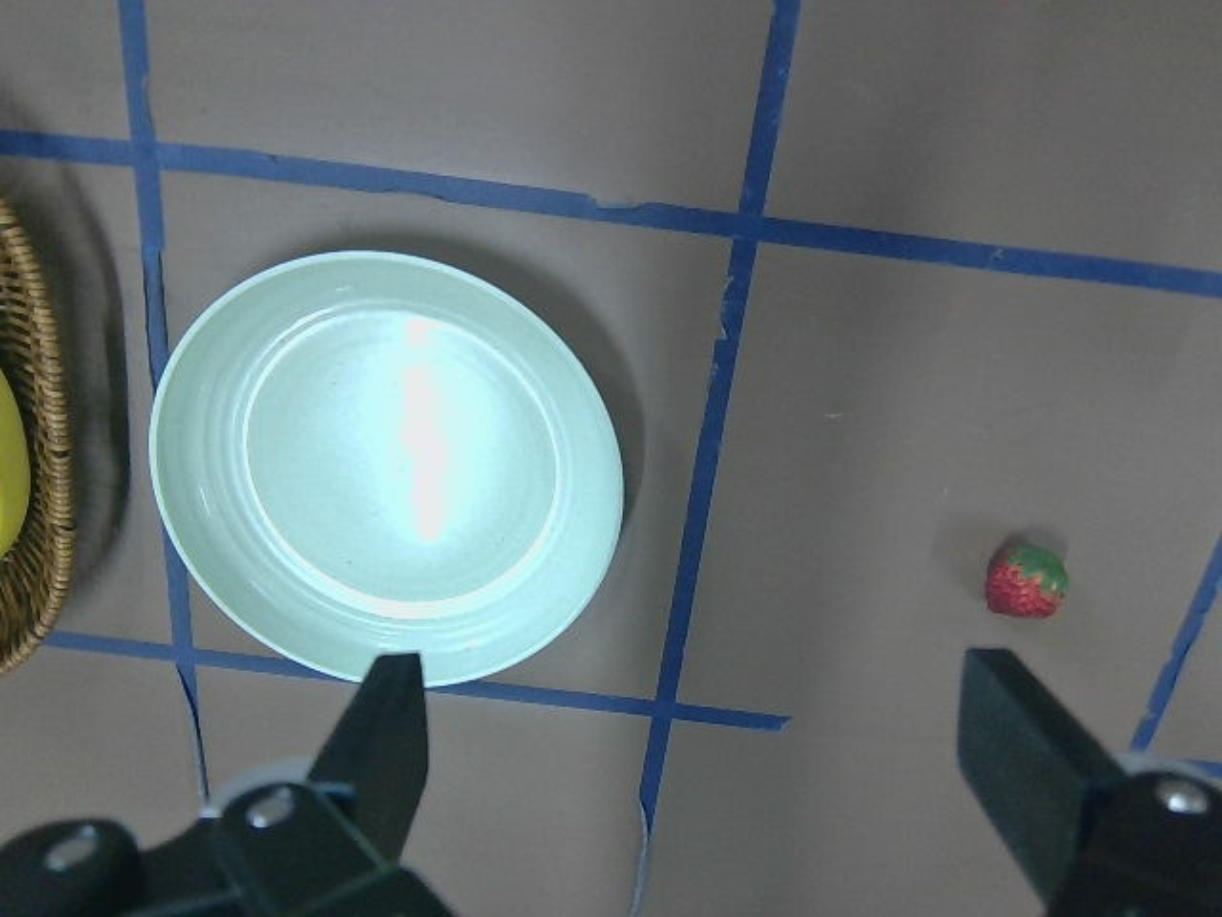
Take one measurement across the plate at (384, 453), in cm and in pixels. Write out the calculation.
Real size ≈ 19.5 cm
Opposite edges: (151, 450), (621, 483)
Size in the image = √((621 − 151)² + (483 − 450)²) = 471 px
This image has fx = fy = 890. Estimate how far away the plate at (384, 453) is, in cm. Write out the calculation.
Depth = focal length × real size / size in the image = 890 × 19.5 / 471 = 36.8 cm
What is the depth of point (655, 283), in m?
0.36
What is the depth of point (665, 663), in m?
0.43
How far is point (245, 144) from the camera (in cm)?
34.4
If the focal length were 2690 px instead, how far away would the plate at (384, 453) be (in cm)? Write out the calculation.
Depth = focal length × real size / size in the image = 2690 × 19.5 / 471 = 111.4 cm
